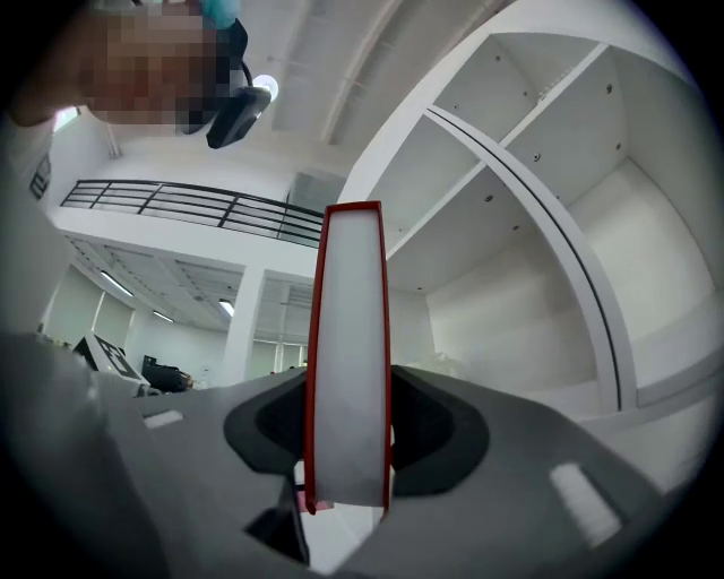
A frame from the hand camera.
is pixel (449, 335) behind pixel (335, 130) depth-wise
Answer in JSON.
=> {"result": false}
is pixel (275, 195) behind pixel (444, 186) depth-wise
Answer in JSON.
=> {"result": true}
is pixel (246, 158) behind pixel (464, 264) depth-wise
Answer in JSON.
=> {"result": true}
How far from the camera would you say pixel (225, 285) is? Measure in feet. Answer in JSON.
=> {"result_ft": 8.5}
